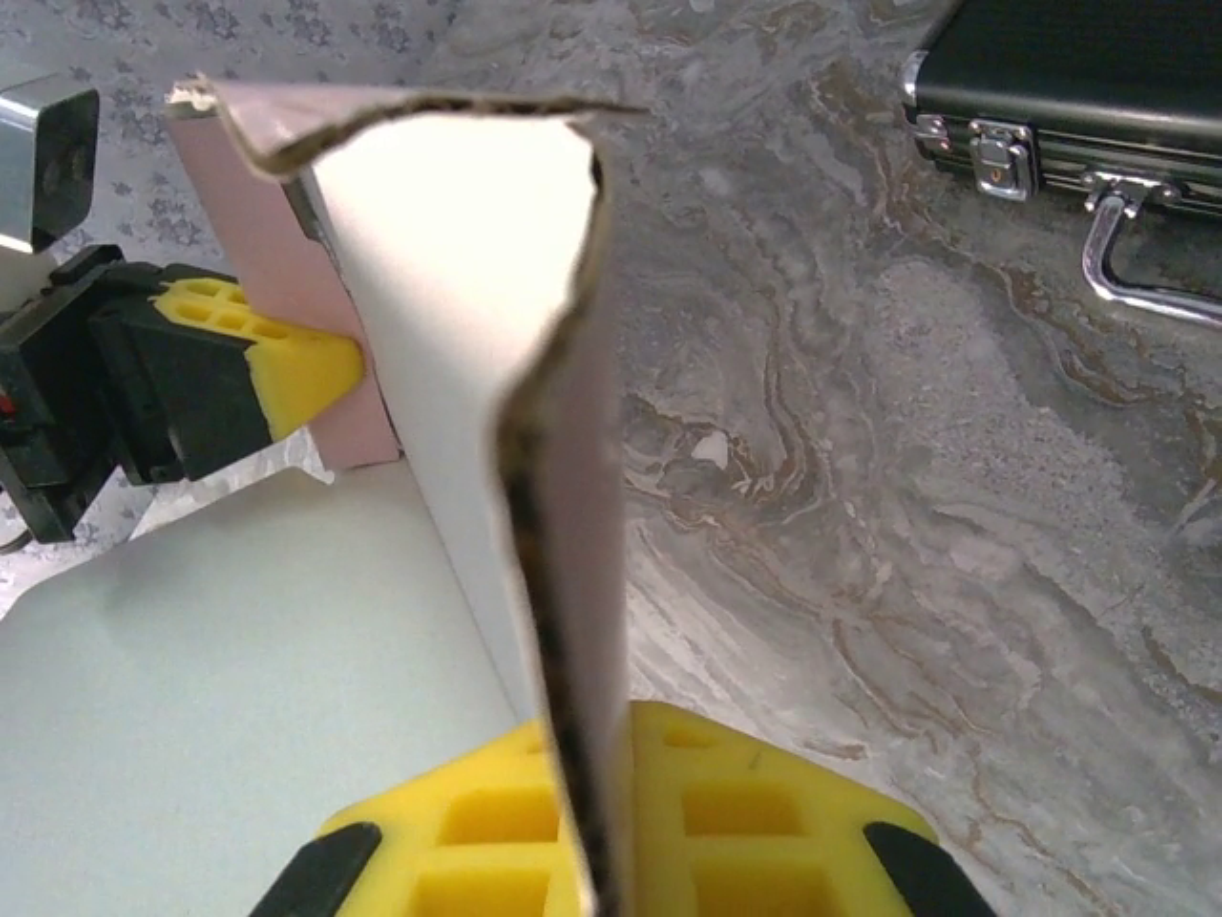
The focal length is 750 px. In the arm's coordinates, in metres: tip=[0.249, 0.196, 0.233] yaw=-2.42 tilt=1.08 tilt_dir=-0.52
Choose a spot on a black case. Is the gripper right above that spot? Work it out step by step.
Black case: pixel (1089, 96)
Spot straight below the gripper: (955, 840)
Gap right in the image ≈ 0.116 m
Gap up in the image ≈ 0.231 m
Image right, in the arm's axes = (cos(yaw), sin(yaw)) = (cos(-2.42), sin(-2.42)) = (-0.751, -0.661)
Image up, in the arm's axes = (-sin(yaw), cos(yaw)) = (0.661, -0.751)
Move = gap right · image right + gap up · image up = 0.116 · (-0.751, -0.661) + 0.231 · (0.661, -0.751) = (0.066, -0.250) m
New position = tip + move = (0.249, 0.196) + (0.066, -0.250) = (0.315, -0.054) m
Length of the move = √(0.066² + (-0.250)²) = 0.259 m
Lined up (within 0.02 m)? 0.259 ≥ 0.02, so no
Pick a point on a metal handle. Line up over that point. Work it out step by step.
Metal handle: pixel (1117, 195)
Spot straight below the gripper: (955, 840)
Gap right in the image ≈ 0.117 m
Gap up in the image ≈ 0.209 m
Image right, in the arm's axes = (cos(yaw), sin(yaw)) = (cos(-2.42), sin(-2.42)) = (-0.751, -0.661)
Image up, in the arm's axes = (-sin(yaw), cos(yaw)) = (0.661, -0.751)
Move = gap right · image right + gap up · image up = 0.117 · (-0.751, -0.661) + 0.209 · (0.661, -0.751) = (0.050, -0.234) m
New position = tip + move = (0.249, 0.196) + (0.050, -0.234) = (0.299, -0.038) m
Length of the move = √(0.050² + (-0.234)²) = 0.239 m
Lined up before moving (within 0.02 m)? 0.239 ≥ 0.02, so no
